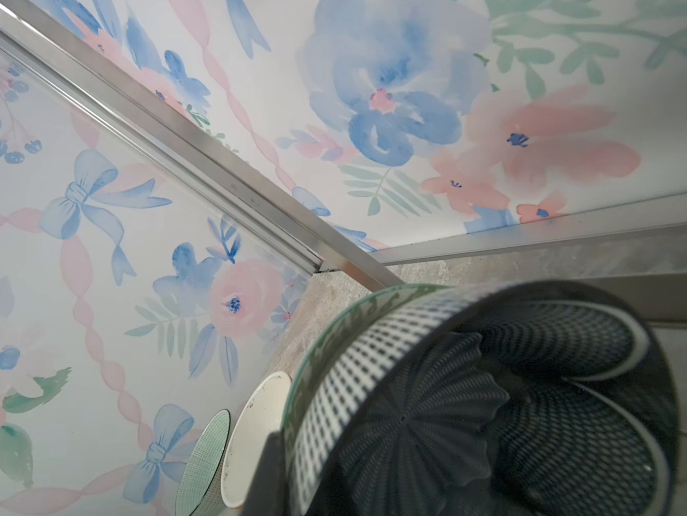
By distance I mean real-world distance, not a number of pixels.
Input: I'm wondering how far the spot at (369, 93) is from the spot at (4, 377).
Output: My estimate is 591 mm.
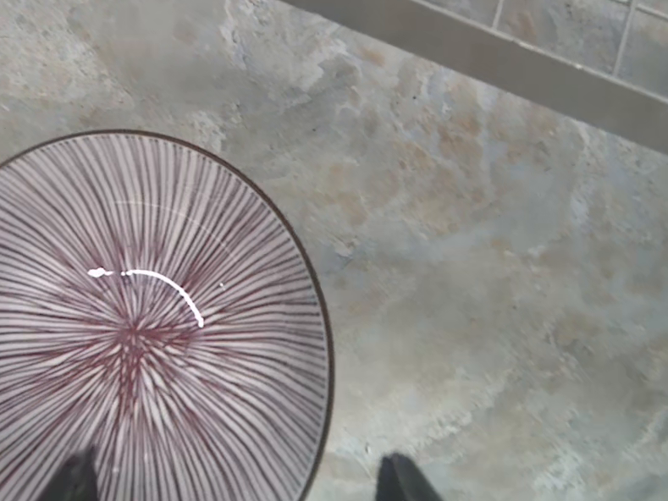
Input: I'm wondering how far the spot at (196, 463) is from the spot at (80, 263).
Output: My estimate is 57 mm.
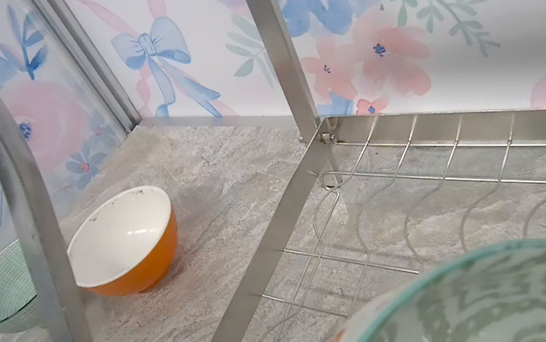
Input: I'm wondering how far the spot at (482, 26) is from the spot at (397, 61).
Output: My estimate is 86 mm.
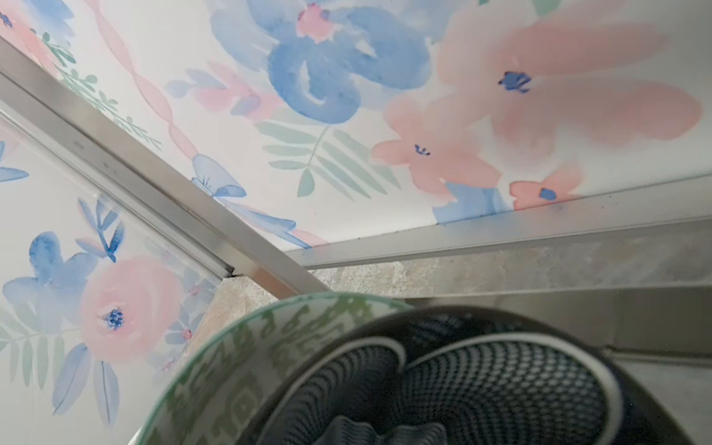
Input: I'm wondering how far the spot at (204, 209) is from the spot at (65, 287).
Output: My estimate is 464 mm.
